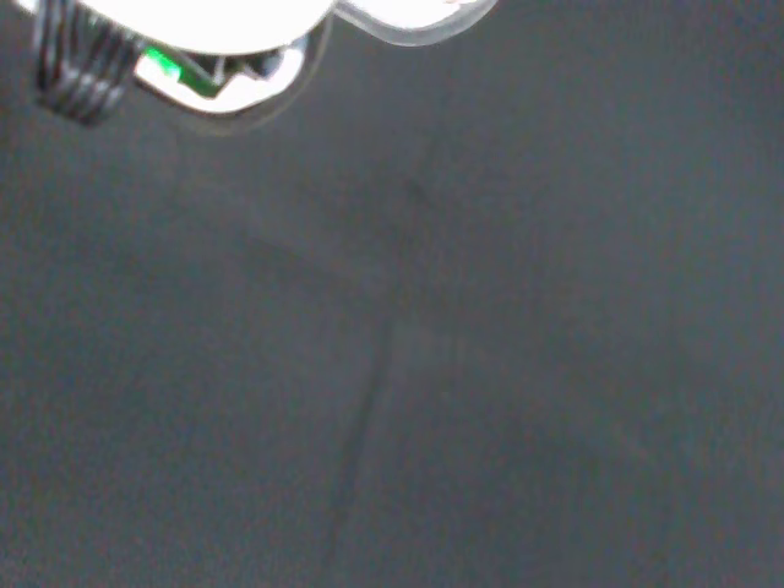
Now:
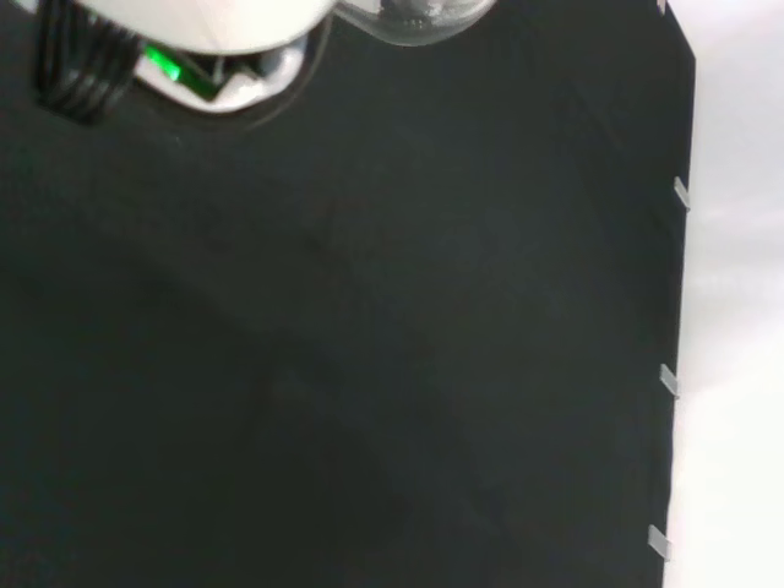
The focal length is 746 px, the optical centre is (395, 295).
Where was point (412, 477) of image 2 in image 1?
[559, 415]
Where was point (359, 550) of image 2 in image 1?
[511, 494]
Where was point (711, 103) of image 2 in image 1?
out of view
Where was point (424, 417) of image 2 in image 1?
[564, 351]
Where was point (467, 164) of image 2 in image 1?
[578, 77]
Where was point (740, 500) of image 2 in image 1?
out of view
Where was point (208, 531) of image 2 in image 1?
[350, 485]
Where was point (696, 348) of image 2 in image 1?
out of view
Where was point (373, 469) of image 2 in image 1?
[514, 411]
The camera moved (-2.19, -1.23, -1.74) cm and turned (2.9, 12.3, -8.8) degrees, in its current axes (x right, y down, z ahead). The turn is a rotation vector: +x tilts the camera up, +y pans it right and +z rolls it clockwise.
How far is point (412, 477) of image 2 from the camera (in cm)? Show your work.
Same point in image 1: (559, 415)
Lens distortion: small
With the camera's turn undone = (559, 415) rotated by (-2.9, -12.3, 8.8) degrees = (375, 462)
Parallax in x = 375 - 412 = -37 px
Pixels from centre = 375 - 395 = -20 px
Depth = (focal length * move right - pixels from centre * move ahead) / parallax = (746 * (-2.19) - (-20) * (-1.74)) / (-37) = (-1633.74 - 34.8) / (-37) = -1668.54 / (-37) = 45.1 cm
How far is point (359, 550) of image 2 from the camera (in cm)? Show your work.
Same point in image 1: (511, 494)
Lens distortion: small
With the camera's turn undone = (511, 494) rotated by (-2.9, -12.3, 8.8) degrees = (316, 537)
Parallax in x = 316 - 359 = -43 px
Pixels from centre = 316 - 395 = -79 px
Depth = (focal length * move right - pixels from centre * move ahead) / parallax = (746 * (-2.19) - (-79) * (-1.74)) / (-43) = (-1633.74 - 137.46) / (-43) = -1771.2 / (-43) = 41.2 cm
